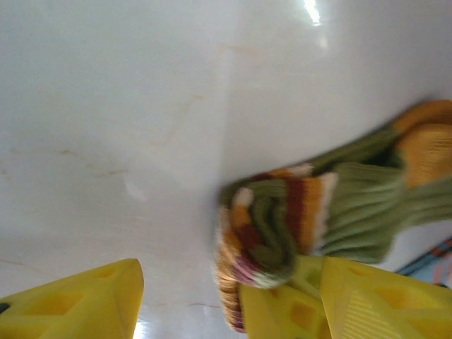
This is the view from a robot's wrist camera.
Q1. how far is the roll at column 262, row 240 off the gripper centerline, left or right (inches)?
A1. Right 0.5 inches

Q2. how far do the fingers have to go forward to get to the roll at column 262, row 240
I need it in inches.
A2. 0.7 inches

